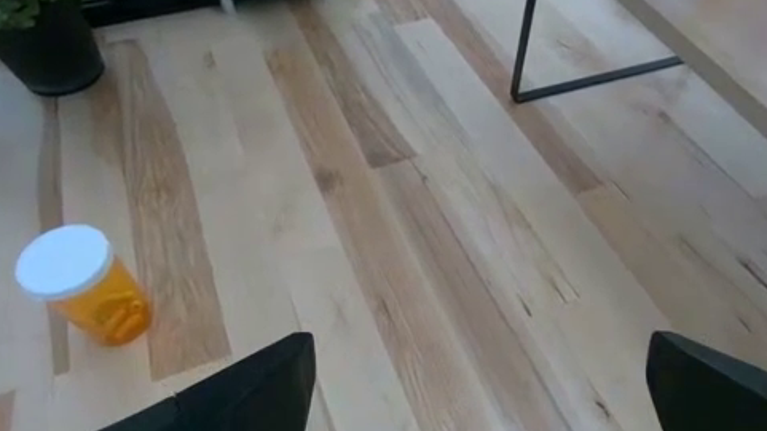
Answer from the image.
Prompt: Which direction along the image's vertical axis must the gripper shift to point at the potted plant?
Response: up

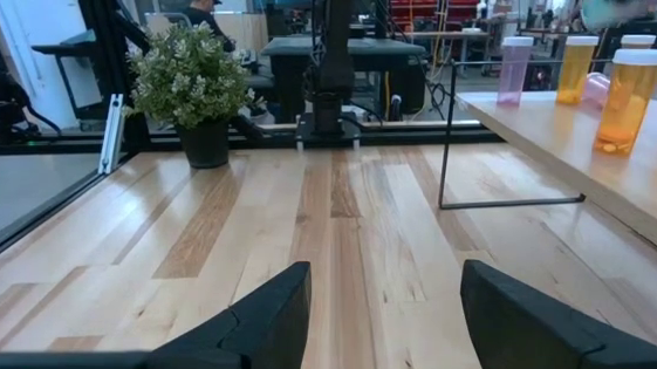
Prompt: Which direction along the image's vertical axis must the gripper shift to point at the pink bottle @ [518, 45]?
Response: up

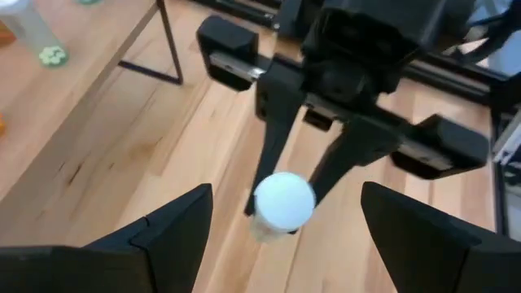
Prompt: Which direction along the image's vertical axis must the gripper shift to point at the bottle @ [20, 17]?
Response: up

